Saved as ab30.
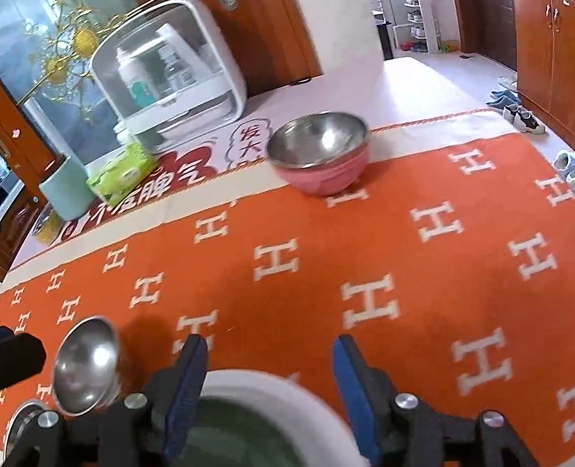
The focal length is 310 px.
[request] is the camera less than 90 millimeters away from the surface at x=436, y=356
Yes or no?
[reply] No.
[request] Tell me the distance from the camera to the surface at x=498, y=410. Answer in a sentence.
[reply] I'd say 158 millimeters.
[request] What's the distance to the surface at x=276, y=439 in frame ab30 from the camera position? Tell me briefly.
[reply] 173 millimeters from the camera.
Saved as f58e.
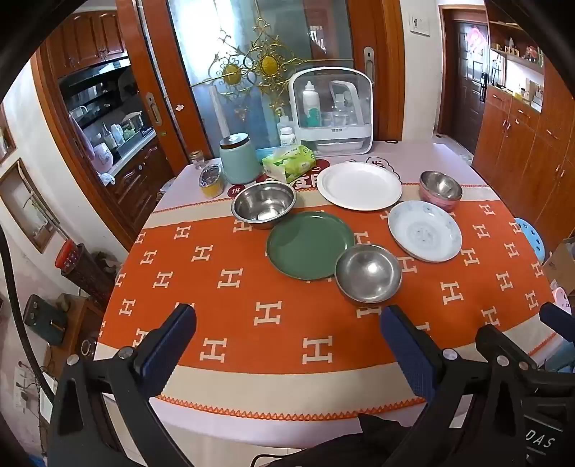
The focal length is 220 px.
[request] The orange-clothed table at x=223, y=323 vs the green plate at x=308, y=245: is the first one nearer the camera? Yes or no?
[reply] Yes.
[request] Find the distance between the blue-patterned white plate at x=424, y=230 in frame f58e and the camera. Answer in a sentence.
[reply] It's about 419 millimeters away.
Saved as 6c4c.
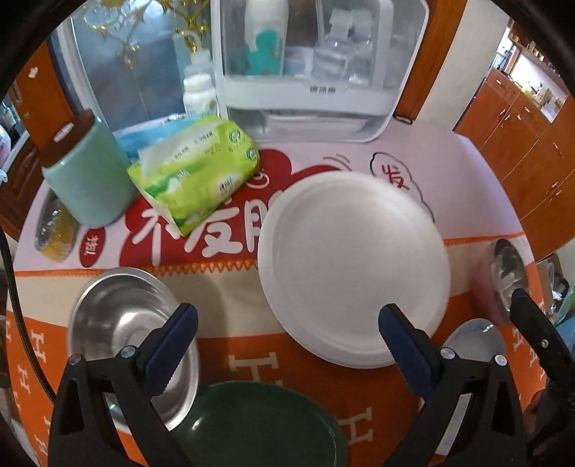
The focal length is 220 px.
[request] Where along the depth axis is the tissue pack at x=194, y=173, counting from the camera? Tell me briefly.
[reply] About 190 millimeters from the camera.
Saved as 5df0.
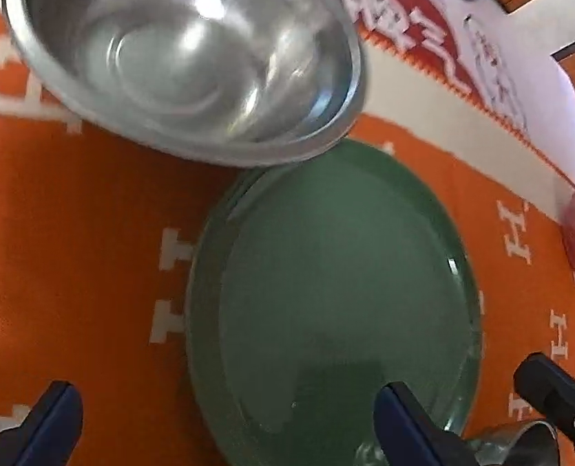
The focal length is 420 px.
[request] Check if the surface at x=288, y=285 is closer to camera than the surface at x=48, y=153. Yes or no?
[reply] No.
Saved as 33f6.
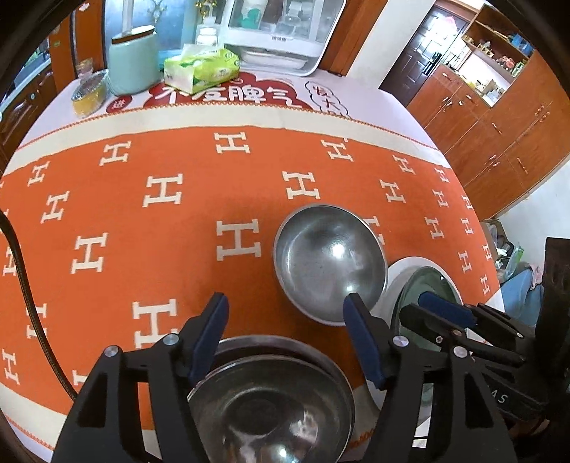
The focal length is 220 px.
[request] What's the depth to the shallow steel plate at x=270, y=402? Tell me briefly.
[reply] 126 millimeters or so.
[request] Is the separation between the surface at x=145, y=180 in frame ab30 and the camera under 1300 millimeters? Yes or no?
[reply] Yes.
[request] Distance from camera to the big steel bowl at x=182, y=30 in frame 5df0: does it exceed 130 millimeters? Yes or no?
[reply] Yes.
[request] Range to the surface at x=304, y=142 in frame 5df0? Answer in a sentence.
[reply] I'd estimate 147 millimeters.
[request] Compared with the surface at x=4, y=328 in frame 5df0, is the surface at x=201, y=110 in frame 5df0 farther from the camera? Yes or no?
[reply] Yes.
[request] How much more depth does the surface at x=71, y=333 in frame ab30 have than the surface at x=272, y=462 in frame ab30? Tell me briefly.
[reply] Estimated 100 millimeters.
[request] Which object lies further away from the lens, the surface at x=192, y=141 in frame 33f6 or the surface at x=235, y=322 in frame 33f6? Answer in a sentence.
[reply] The surface at x=192, y=141 in frame 33f6 is further.
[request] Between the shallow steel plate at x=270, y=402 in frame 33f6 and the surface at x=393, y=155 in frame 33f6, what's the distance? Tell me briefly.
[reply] Around 461 millimeters, point to point.
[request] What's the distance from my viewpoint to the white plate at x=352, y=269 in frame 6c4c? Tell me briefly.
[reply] 218 millimeters, roughly.
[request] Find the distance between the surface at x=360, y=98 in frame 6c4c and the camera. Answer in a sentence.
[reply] It's 216 millimeters away.
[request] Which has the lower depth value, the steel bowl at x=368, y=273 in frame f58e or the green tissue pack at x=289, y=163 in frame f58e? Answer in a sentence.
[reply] The steel bowl is closest.
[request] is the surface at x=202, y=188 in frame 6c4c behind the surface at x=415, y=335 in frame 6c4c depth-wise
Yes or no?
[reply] Yes.
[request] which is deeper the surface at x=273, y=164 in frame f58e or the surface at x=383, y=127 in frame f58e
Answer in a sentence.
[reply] The surface at x=383, y=127 in frame f58e, it's more distant.
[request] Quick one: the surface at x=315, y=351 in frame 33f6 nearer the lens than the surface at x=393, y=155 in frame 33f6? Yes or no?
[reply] Yes.
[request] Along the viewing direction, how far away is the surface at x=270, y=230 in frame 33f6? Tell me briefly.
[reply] Somewhere near 237 millimeters.
